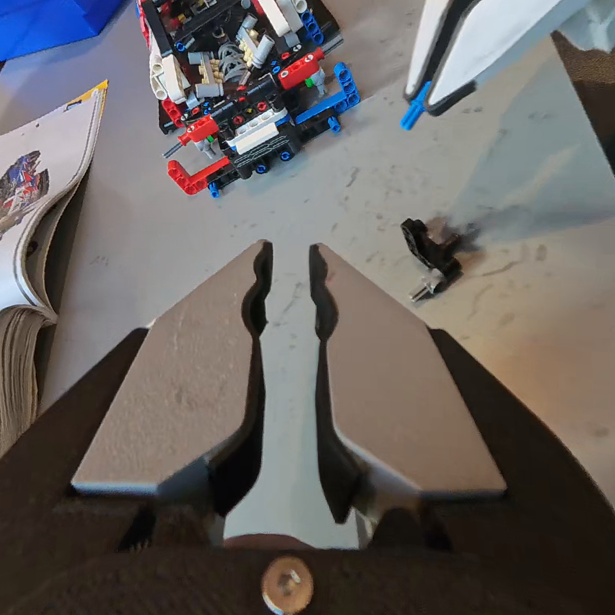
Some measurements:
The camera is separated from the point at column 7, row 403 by 219mm.
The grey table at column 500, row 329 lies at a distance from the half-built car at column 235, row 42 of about 241mm.
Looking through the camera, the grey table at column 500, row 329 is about 161mm away.
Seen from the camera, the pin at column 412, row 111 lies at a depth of 141mm.
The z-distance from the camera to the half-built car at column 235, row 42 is 269mm.
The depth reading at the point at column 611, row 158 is 256mm.
